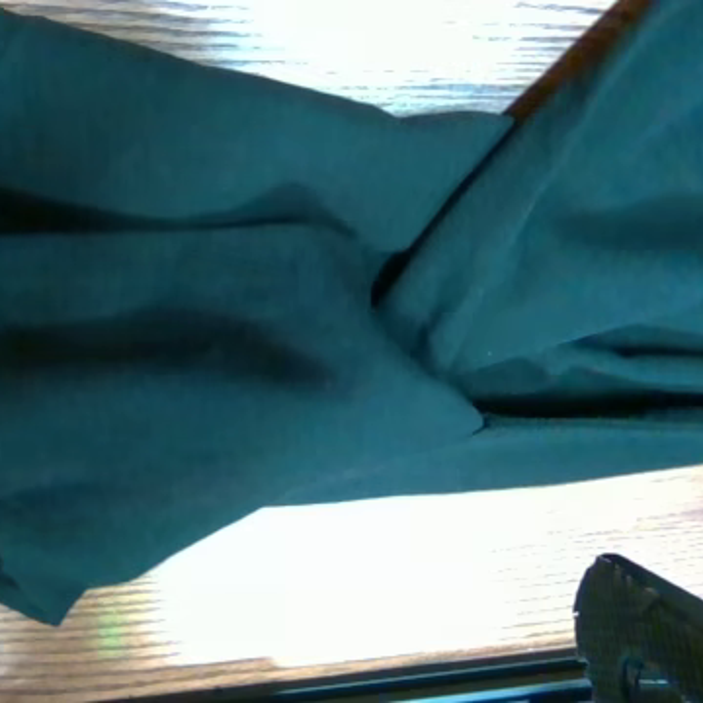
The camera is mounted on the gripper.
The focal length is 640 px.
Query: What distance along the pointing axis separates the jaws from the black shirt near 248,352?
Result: About 0.122 m.
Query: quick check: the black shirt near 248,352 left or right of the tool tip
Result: Left!
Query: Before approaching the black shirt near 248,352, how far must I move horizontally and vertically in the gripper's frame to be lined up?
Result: 0.013 m left, then 0.022 m down.
